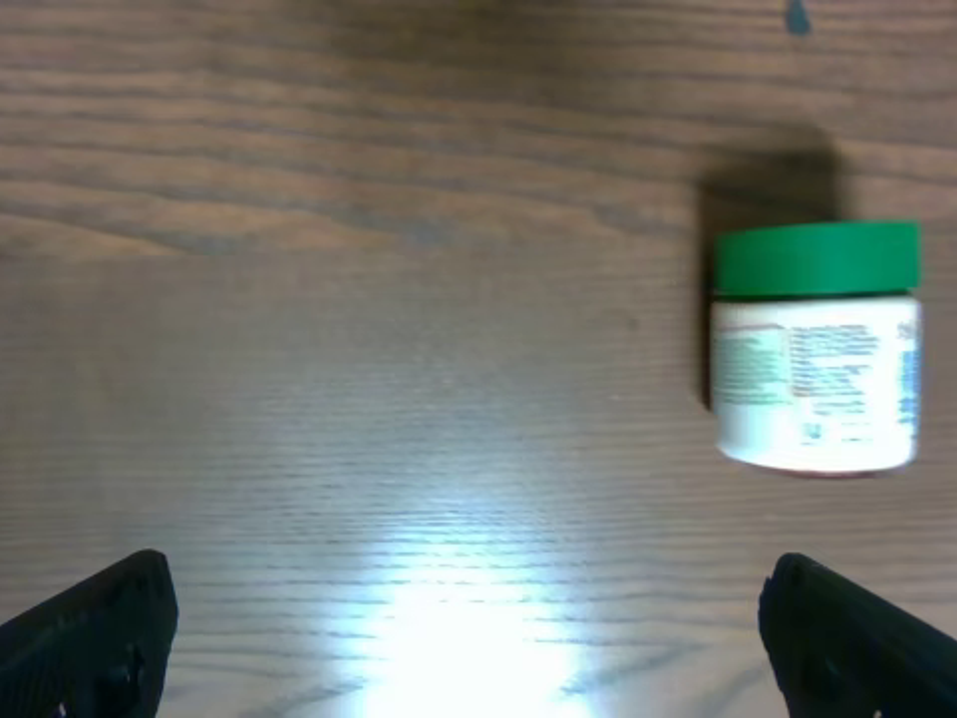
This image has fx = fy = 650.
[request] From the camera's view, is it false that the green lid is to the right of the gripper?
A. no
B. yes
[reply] A. no
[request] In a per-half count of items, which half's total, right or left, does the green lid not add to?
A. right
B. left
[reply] B. left
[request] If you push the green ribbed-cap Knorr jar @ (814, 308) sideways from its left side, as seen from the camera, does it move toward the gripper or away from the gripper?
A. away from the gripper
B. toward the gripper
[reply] A. away from the gripper
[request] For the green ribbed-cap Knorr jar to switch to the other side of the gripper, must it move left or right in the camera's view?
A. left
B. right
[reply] A. left
